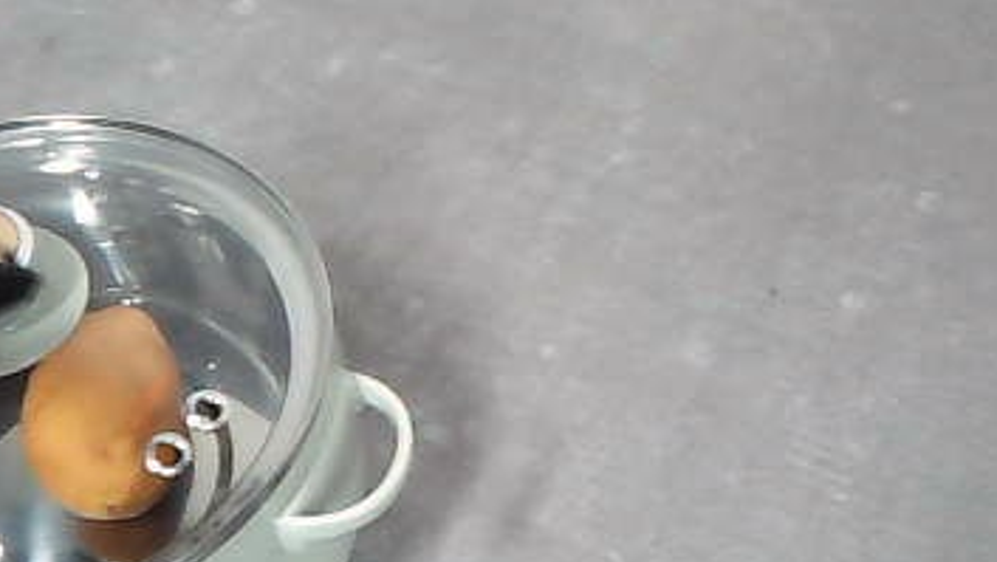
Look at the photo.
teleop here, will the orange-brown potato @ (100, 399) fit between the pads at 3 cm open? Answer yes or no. no
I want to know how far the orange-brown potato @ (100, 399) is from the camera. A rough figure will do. 0.51 m
